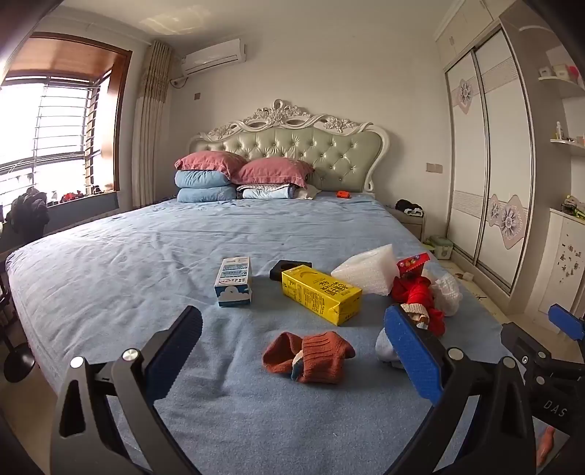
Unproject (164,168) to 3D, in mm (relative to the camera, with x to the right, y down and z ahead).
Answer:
(-1554, -915, 2285)

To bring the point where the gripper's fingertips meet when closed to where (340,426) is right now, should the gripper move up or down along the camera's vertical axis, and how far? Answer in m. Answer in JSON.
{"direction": "down", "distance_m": 0.112}

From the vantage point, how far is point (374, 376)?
187 mm

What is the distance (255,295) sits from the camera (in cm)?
35.6

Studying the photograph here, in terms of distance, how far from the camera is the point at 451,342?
21.8cm

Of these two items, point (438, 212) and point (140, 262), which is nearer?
point (140, 262)

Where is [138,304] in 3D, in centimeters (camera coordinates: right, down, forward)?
(-26.1, 10.1, 30.4)

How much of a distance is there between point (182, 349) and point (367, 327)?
242 millimetres

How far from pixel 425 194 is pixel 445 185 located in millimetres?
261

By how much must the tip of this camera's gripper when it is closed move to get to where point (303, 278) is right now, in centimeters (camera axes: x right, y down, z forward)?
(1.4, 1.5, 19.6)

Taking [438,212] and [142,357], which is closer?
[142,357]

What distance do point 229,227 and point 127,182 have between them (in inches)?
72.64

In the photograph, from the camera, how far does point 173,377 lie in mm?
69

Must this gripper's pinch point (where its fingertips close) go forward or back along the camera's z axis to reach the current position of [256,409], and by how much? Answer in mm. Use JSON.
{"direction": "forward", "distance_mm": 26}

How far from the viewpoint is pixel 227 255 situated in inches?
21.39

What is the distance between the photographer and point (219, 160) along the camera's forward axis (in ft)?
5.664

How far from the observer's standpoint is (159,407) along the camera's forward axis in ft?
0.454

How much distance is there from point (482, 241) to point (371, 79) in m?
1.873

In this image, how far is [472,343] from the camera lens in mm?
206

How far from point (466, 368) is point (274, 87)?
2572 millimetres

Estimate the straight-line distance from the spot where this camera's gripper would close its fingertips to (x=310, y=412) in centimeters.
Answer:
11.0

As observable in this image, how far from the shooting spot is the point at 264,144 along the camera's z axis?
6.818ft

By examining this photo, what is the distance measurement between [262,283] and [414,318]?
10.35 inches

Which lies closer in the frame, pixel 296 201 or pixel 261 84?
pixel 296 201

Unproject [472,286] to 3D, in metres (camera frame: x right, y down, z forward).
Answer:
(1.391, 0.325, 1.322)

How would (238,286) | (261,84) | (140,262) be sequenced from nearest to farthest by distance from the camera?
(238,286) < (140,262) < (261,84)

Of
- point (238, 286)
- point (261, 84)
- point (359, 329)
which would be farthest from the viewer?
point (261, 84)
